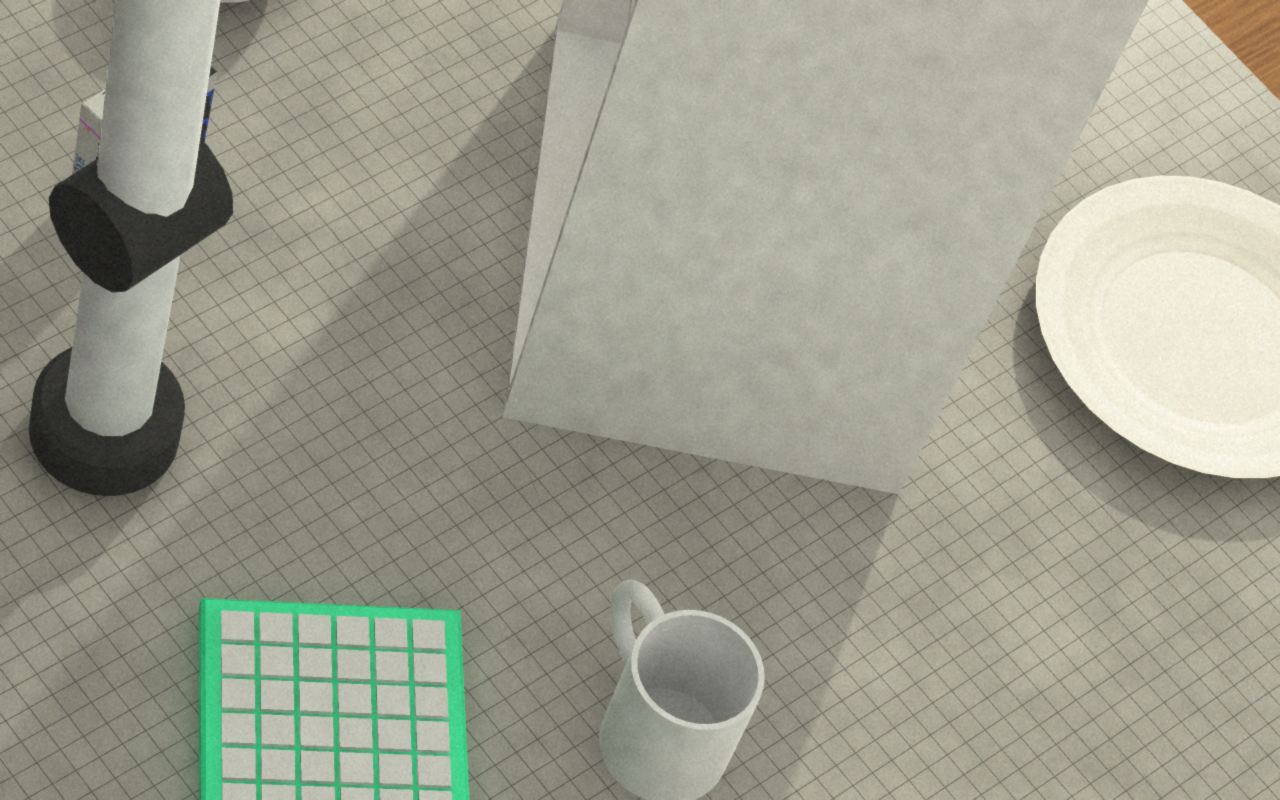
the surface at (x=1253, y=579) distance to camera: 6.4 ft
the surface at (x=1041, y=1) or the surface at (x=387, y=24) in front: The surface at (x=1041, y=1)
lens-to-mug at (x=687, y=687) distance: 6.0 ft
